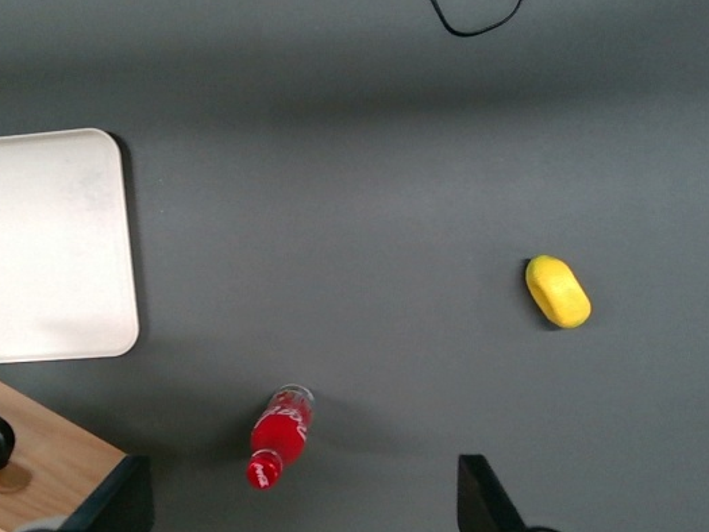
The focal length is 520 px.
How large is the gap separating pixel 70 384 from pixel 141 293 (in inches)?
5.78

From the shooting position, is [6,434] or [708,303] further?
[708,303]

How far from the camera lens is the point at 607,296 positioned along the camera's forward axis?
60.5 centimetres

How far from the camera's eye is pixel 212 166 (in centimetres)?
60.4

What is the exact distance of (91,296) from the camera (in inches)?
24.13

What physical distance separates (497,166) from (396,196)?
11.9 cm

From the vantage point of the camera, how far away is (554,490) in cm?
61.6

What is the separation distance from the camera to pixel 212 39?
0.60m

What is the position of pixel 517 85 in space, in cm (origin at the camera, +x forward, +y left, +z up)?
(59.6, -18.2, 20.1)

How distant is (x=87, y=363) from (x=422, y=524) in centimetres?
45.4

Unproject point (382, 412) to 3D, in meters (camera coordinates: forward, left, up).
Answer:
(0.615, -0.033, -0.175)

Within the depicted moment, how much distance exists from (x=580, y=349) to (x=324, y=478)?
13.32 inches

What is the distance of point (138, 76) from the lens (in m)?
0.60

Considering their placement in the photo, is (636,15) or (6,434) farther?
(636,15)

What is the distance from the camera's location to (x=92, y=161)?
0.60 meters

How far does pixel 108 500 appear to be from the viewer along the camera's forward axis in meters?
0.11

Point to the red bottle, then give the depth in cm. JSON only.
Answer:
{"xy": [278, 438], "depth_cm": 47.7}
